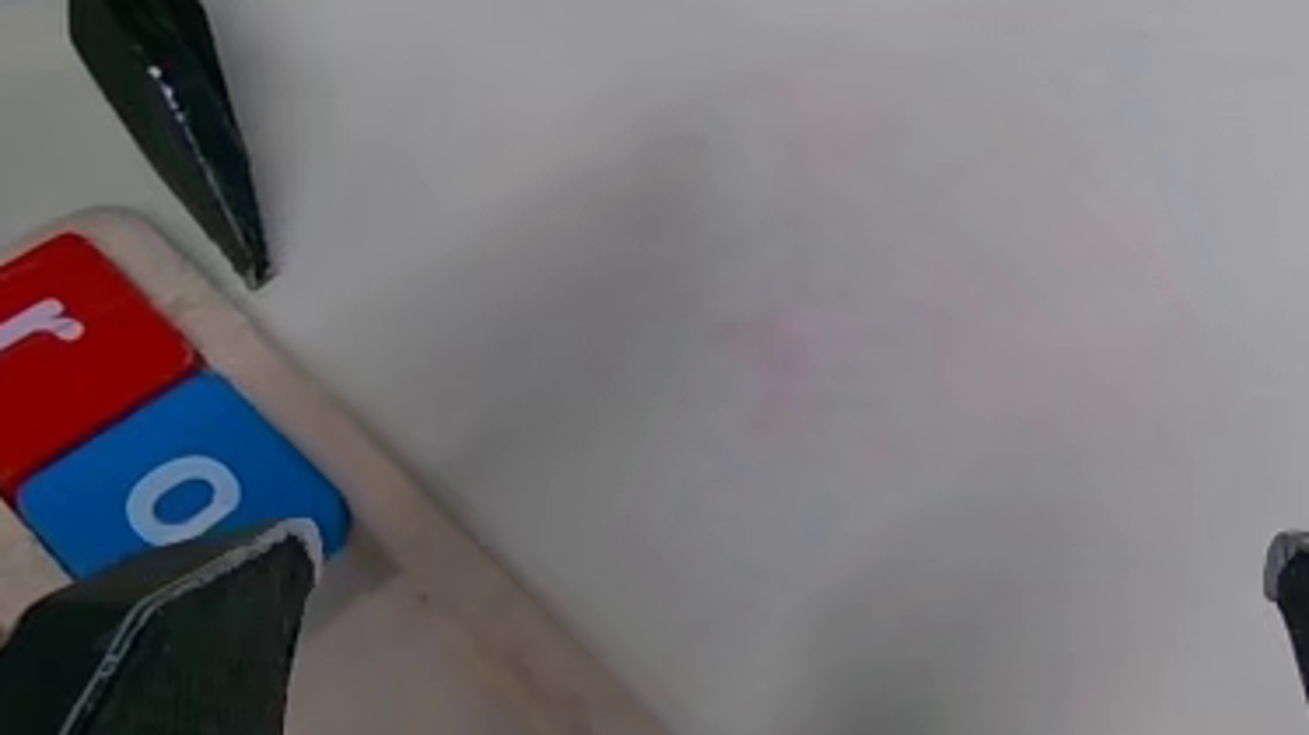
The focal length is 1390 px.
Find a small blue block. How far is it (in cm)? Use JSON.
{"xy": [194, 463], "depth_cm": 18.8}
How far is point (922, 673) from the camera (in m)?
0.204
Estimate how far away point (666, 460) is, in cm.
21.9
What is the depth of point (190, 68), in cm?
20.9
